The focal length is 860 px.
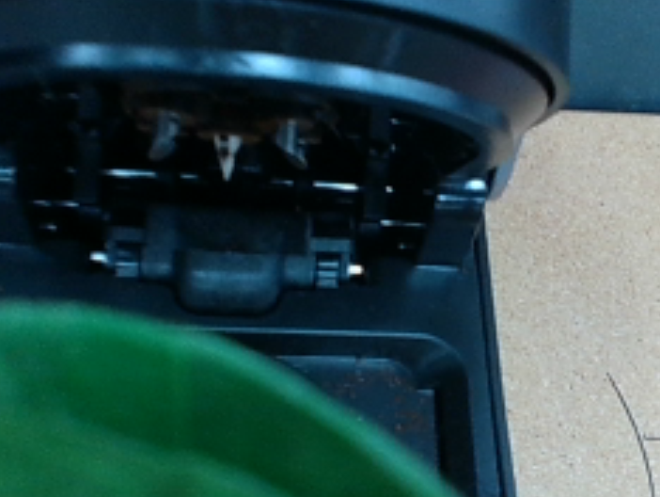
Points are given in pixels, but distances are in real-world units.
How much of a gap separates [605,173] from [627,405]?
0.161 metres

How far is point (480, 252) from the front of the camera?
19.9cm

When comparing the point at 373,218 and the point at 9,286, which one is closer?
the point at 9,286

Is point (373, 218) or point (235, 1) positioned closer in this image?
point (235, 1)

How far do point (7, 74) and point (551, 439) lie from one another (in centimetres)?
41.2

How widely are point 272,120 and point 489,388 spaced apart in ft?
0.267

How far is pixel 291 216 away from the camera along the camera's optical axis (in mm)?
169

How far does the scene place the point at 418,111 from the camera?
10.9 centimetres

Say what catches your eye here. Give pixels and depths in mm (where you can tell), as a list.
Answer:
- pod (170, 478)
- open machine (227, 210): 166 mm

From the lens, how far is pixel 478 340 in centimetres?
18.7

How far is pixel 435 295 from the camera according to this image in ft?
0.633

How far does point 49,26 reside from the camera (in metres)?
0.099

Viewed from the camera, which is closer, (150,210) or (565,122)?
(150,210)

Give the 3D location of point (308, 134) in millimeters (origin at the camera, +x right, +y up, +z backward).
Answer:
(-3, 19, -143)

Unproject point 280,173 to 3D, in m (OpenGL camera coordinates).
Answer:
(-0.011, 0.017, -0.197)

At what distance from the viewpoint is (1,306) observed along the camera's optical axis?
0.592ft

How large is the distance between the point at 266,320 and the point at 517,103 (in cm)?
8.4

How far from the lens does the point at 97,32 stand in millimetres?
98
